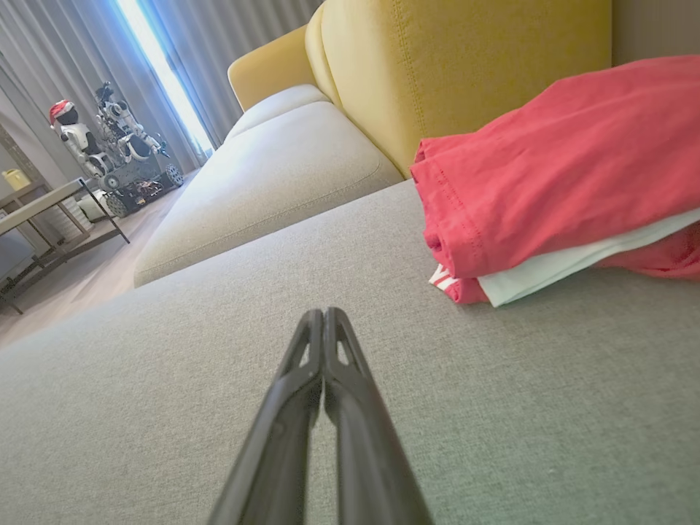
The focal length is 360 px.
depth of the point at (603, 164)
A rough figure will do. Its depth is about 19 centimeters.
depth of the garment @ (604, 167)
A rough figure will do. Its depth is about 19 centimeters.
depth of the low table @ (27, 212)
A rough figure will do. Its depth is about 173 centimeters.
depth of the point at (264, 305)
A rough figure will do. Its depth is about 29 centimeters.
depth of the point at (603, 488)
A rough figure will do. Its depth is about 13 centimeters.
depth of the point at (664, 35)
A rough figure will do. Its depth is about 47 centimeters.
